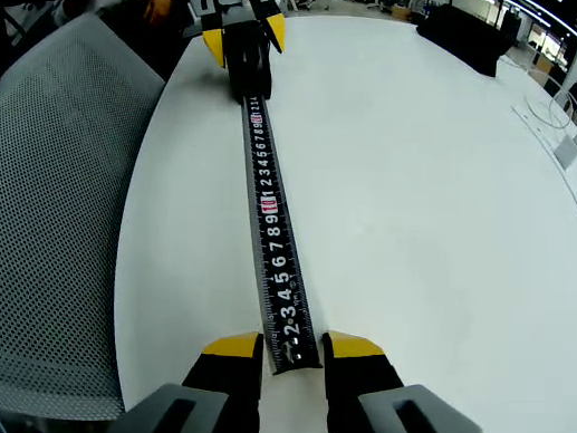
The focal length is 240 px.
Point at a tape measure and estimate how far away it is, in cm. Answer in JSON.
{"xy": [290, 339], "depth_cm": 11.4}
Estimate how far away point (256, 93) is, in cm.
21.7
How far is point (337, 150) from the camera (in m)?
0.19
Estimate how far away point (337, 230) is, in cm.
15.5
